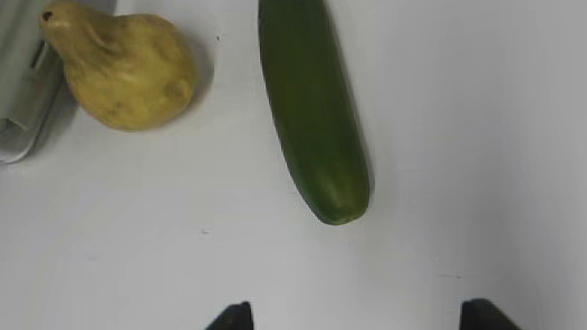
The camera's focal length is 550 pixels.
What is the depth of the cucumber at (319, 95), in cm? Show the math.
Physical size ≈ 5.0 cm
Edges: (271, 108), (348, 88)
Size in the image = √((348 - 271)² + (108 - 88)²) = 80 px
Depth = focal length × physical size / size in the image = 550 × 5.0 / 80 = 34.4 cm
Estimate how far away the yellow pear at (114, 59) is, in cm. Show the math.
Physical size ≈ 7.1 cm
Edges: (68, 83), (177, 29)
Size in the image = √((177 - 68)² + (83 - 29)²) = 122 px
Depth = focal length × physical size / size in the image = 550 × 7.1 / 122 = 32.0 cm
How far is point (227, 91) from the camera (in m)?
0.371
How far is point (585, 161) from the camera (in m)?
0.343
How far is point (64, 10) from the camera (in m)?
0.290
